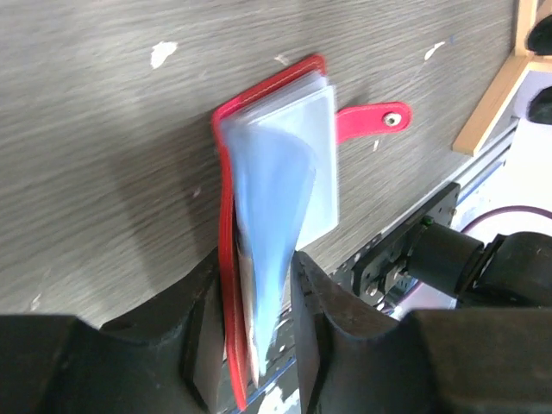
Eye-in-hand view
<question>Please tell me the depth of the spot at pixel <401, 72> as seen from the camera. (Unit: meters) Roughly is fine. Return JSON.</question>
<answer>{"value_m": 0.27}</answer>
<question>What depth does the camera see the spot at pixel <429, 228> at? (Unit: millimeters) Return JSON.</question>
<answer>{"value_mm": 380}</answer>
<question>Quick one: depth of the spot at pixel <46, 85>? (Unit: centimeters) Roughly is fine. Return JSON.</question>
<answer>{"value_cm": 11}</answer>
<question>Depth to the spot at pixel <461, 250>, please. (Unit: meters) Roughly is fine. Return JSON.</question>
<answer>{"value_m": 0.35}</answer>
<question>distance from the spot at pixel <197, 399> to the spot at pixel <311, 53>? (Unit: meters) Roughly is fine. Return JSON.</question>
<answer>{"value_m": 0.17}</answer>
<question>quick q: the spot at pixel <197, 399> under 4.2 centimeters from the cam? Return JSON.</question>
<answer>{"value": false}</answer>
